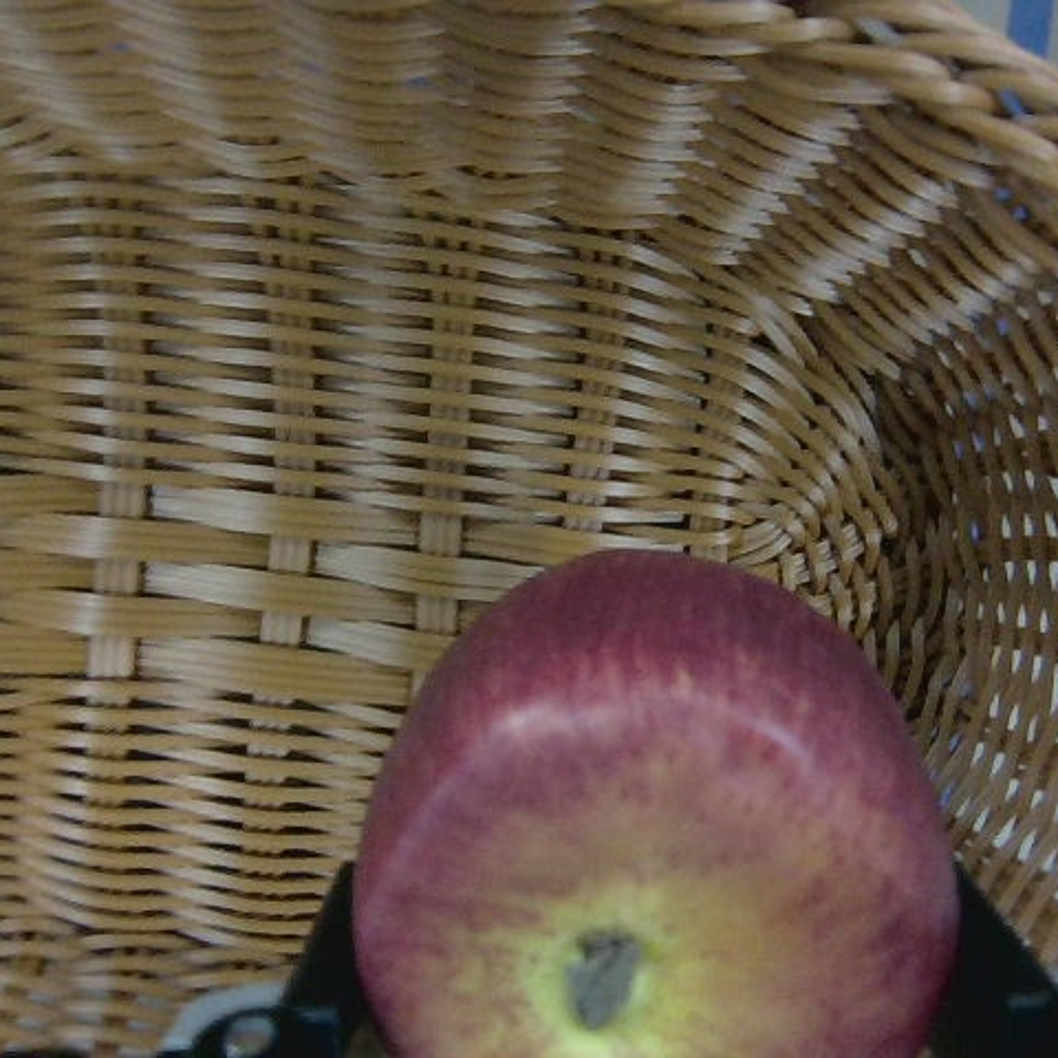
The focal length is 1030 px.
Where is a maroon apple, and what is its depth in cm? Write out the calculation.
Pixel: (653, 838)
Opposite edges: (371, 804), (935, 804)
Apparent size = 935 - 371 = 564 px
Real size: about 7.2 cm
Distance from the camera = focal length * real size / apparent size = 1030 * 7.2 / 564 = 13.1 cm
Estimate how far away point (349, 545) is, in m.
0.22
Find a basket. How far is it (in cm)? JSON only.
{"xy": [289, 325], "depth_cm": 21.4}
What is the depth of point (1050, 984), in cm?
11.3
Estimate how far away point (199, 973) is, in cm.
22.5
